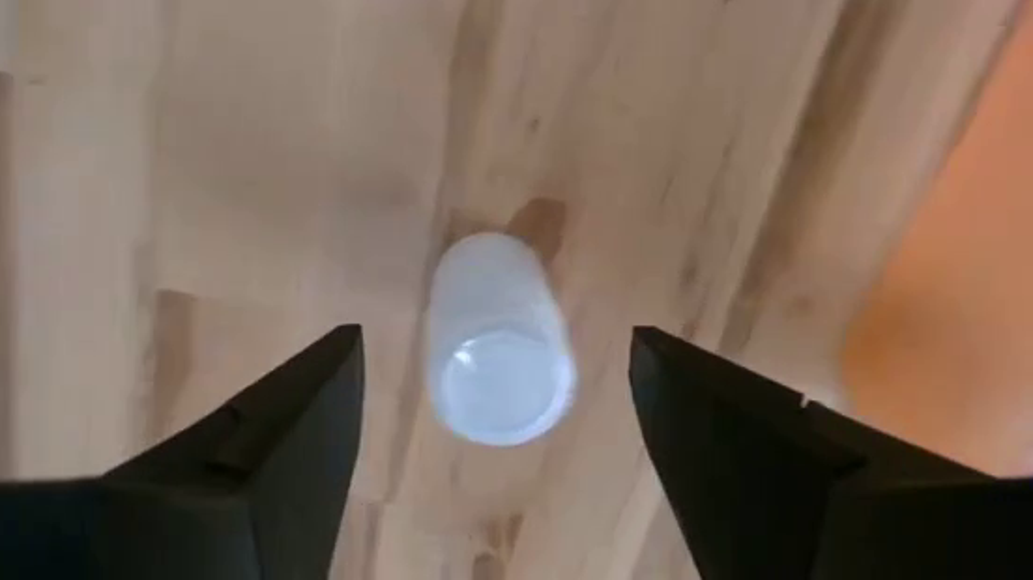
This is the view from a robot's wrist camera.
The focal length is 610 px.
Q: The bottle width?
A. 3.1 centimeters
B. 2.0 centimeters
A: A
